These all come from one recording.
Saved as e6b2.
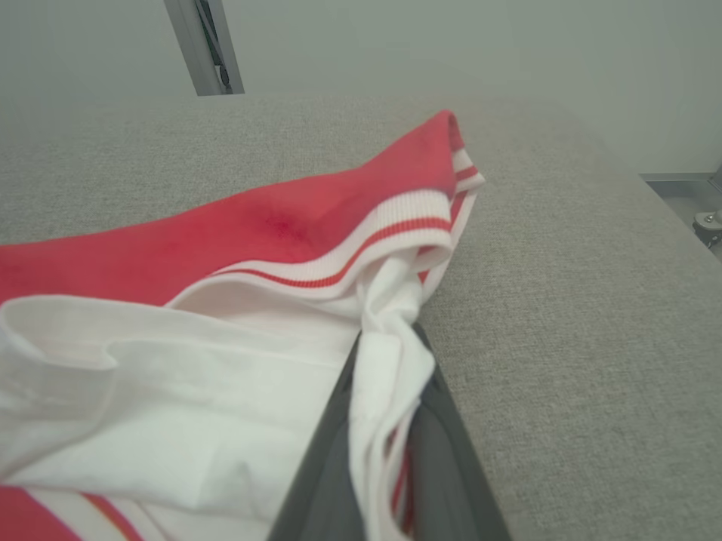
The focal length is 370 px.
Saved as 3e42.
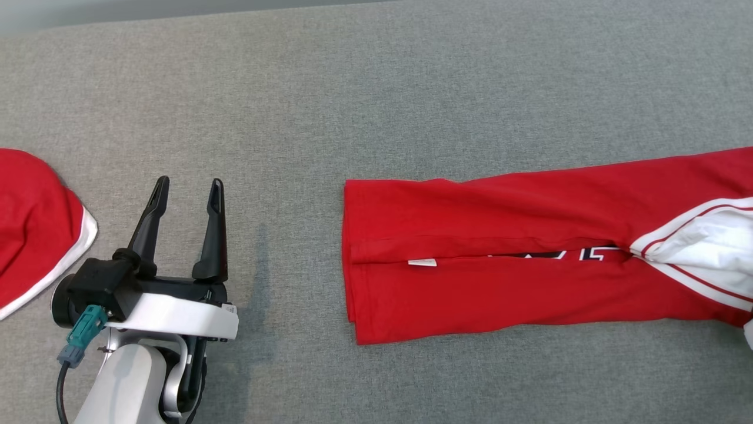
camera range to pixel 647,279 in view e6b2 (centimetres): 16.7
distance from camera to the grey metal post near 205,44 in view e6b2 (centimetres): 55.9
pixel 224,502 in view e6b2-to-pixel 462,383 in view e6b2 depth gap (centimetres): 3.3
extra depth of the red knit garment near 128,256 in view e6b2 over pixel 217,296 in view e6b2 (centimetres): 2.7
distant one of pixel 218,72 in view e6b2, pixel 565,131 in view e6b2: pixel 218,72 in view e6b2
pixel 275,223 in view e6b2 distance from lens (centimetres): 17.1
